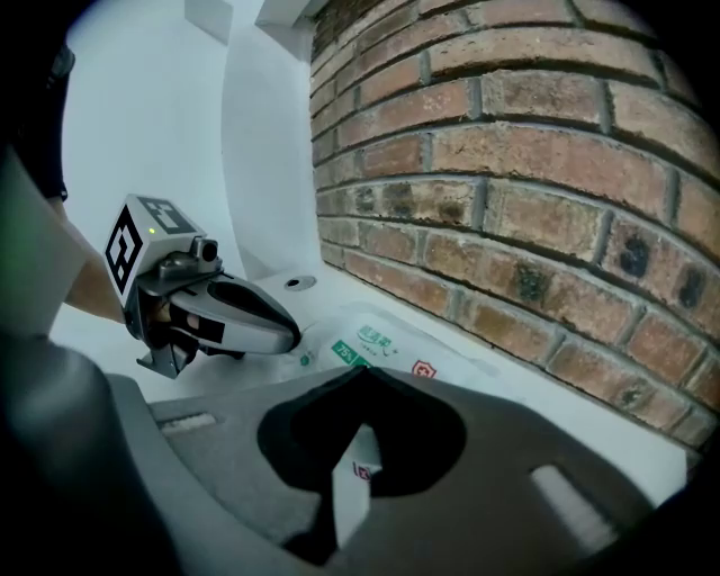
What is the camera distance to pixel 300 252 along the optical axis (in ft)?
1.38

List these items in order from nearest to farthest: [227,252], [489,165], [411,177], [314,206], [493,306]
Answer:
1. [489,165]
2. [493,306]
3. [411,177]
4. [227,252]
5. [314,206]

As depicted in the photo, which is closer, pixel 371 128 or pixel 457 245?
pixel 457 245

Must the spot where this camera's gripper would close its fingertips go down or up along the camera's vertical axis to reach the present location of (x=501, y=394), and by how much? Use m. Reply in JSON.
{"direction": "down", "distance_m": 0.059}

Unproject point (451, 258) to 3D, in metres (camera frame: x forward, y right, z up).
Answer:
(0.185, 0.103, 0.032)

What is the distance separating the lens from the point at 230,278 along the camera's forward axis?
15.5 cm

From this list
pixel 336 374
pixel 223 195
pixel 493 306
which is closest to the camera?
pixel 336 374

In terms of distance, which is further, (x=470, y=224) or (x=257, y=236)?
(x=257, y=236)

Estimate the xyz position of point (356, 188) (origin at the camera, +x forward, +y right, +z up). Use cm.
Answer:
(26.6, -1.3, 16.4)

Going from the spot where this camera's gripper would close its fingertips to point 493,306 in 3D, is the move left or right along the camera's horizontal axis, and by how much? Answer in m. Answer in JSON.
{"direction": "right", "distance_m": 0.150}

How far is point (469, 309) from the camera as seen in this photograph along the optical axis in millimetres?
185

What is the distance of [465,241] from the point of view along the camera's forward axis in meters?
0.17

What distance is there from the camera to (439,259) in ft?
0.65

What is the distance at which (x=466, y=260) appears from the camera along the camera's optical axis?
0.17 meters

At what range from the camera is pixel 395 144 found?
18.4 centimetres

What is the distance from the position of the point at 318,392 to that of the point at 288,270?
38.7cm

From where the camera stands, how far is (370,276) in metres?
0.31

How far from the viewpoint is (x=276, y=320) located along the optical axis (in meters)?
0.14

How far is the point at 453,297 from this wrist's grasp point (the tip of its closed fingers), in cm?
15.5

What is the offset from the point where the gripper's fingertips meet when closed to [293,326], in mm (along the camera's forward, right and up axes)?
(35, -56, 16)

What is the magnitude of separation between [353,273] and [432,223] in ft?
0.65

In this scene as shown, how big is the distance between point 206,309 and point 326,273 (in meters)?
0.29

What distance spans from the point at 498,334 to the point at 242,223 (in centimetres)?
49.5

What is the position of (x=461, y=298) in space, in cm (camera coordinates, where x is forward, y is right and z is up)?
(18.9, 11.9, -1.6)

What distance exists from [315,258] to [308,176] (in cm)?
20.9

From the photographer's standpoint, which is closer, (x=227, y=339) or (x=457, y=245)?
(x=227, y=339)

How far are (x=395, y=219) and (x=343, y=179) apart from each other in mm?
141
